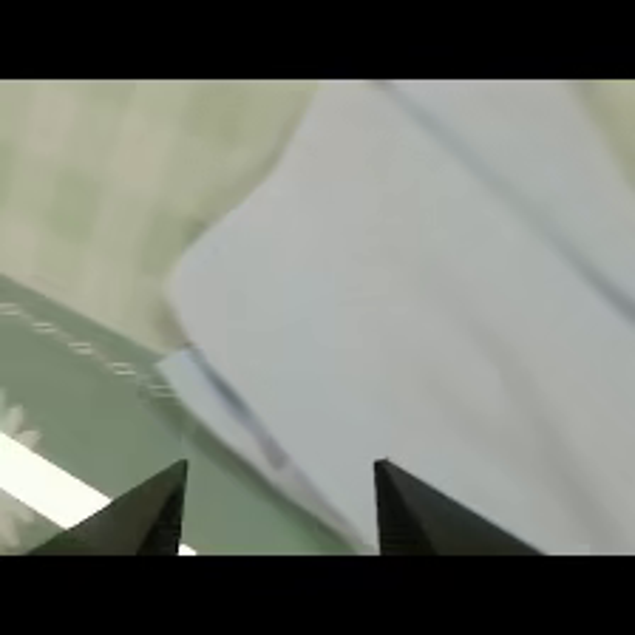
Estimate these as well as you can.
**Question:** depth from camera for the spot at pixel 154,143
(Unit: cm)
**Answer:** 38.4

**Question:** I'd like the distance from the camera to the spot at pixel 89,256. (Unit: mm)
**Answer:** 421

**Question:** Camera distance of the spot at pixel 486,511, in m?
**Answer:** 0.321

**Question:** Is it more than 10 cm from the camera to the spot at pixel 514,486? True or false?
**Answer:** true

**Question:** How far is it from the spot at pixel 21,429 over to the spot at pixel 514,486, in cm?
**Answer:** 33.1

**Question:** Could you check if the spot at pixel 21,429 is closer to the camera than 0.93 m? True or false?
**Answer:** true

